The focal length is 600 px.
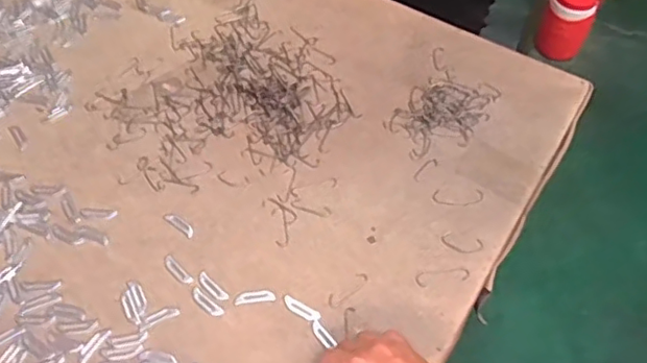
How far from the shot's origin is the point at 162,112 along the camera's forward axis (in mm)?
654

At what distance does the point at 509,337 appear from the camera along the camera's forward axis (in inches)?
52.68

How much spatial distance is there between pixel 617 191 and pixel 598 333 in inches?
15.49

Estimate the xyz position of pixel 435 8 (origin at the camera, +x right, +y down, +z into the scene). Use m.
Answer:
(0.156, -0.240, 0.839)

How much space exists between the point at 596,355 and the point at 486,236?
3.170 ft

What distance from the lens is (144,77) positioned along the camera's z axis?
0.682 m

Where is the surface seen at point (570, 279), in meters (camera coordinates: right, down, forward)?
(0.587, 0.232, 1.437)

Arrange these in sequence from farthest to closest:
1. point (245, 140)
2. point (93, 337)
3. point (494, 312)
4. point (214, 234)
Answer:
point (494, 312) > point (245, 140) > point (214, 234) > point (93, 337)

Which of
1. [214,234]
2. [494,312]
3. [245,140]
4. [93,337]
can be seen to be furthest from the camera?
[494,312]

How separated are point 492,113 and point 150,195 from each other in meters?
0.363

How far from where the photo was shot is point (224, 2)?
2.443 feet

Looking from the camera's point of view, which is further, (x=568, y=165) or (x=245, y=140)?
(x=568, y=165)

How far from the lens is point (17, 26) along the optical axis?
733 mm

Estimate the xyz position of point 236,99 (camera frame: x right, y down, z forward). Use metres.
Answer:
(-0.095, -0.089, 0.659)

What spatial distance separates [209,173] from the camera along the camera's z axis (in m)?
0.612

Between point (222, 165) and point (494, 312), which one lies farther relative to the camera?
point (494, 312)

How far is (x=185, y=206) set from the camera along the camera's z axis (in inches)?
23.32

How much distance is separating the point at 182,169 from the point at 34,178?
149 mm

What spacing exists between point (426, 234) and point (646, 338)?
1.074 meters

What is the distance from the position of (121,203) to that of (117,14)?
0.275 meters

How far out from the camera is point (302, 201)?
1.941ft

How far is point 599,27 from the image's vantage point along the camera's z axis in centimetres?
185.5

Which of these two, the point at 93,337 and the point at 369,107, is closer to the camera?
the point at 93,337
